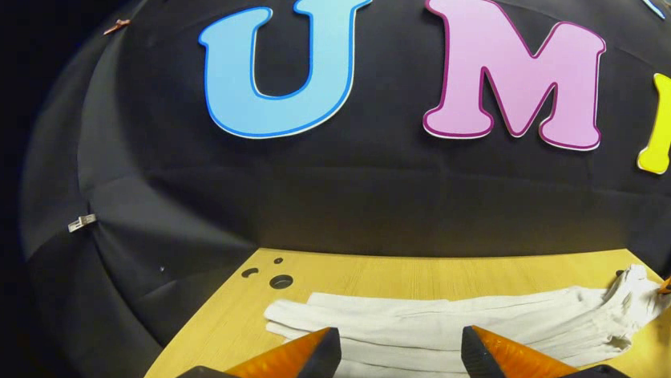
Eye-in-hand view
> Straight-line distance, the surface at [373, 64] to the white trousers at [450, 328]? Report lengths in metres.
0.495 m.
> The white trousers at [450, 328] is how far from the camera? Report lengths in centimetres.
32.1 cm.
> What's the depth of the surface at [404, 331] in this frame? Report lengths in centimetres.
33.5 cm.
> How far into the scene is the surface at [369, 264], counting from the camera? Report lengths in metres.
0.573 m.
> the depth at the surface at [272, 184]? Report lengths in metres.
0.528 m.
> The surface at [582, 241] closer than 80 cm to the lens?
Yes.
